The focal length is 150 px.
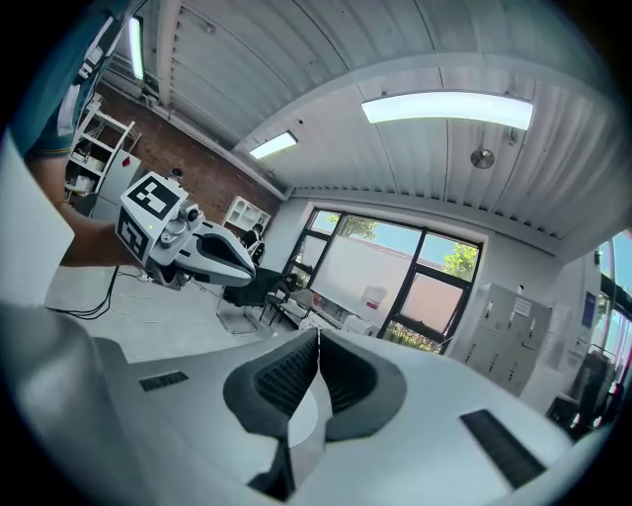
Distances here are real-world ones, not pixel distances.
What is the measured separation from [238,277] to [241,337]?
126.23 inches

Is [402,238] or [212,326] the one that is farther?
[402,238]

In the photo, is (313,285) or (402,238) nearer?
(402,238)

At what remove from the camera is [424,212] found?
3070 millimetres

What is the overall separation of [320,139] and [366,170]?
1312mm

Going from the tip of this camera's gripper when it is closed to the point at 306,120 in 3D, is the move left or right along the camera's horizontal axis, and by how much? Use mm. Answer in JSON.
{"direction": "left", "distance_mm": 207}

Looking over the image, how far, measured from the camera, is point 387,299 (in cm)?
345.0

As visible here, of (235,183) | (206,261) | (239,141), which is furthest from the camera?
(235,183)

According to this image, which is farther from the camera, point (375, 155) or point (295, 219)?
point (295, 219)

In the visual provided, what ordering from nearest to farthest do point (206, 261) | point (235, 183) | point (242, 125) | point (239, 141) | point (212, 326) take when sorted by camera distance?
point (206, 261), point (212, 326), point (242, 125), point (239, 141), point (235, 183)

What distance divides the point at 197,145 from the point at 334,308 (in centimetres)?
710.8

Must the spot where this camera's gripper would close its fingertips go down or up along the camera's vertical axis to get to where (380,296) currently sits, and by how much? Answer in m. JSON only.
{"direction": "down", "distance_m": 0.833}

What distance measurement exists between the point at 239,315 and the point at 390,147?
4.98 metres

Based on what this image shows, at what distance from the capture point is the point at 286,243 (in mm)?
5671

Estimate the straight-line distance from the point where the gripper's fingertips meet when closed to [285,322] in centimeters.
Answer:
464.0

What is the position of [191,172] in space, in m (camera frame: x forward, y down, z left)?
(3.764, -2.753, 4.291)

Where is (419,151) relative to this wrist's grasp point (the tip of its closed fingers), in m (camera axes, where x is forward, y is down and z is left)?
(1.909, -1.857, -1.818)

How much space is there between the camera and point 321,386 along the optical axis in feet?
7.14

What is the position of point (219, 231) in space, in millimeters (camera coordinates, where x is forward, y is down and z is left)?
(268, -44, 197)

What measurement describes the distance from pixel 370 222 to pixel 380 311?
8.602 ft

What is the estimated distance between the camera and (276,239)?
19.953 feet

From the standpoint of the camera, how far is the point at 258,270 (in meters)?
2.59

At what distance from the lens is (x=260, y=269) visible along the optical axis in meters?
2.60

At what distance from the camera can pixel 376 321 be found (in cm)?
342.3

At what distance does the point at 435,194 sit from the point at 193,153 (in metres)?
7.28

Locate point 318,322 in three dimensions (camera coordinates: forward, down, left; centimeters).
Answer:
(339.7, 168.4, -3.2)

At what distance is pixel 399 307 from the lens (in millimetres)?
3170
